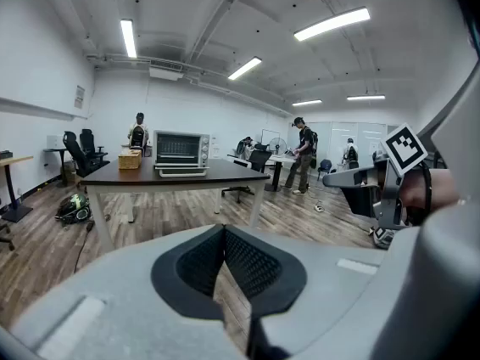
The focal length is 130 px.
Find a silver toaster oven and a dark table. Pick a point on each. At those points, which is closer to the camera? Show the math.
Silver toaster oven: pixel (181, 149), depth: about 92.9 cm
Dark table: pixel (208, 177), depth: about 76.5 cm
Depths: 76.5 < 92.9
Answer: dark table
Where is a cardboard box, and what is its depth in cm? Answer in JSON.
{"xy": [130, 159], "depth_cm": 74.2}
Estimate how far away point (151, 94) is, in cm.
348.7
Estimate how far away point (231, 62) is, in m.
3.613
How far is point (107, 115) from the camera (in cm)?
297.6
